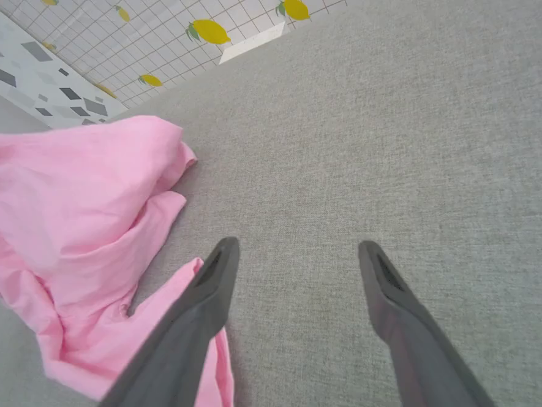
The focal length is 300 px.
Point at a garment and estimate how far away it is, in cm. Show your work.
Pixel: (49, 206)
Edges: (46, 132), (71, 387)
Size in pixels = sqrt((71 - 46)**2 + (387 - 132)**2) = 256 px
True size ~ 19.3 cm
Depth = focal length * true size / size in pixels = 300 * 19.3 / 256 = 22.6 cm
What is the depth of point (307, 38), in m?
0.293
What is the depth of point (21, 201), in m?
0.218
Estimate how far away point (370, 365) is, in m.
0.138
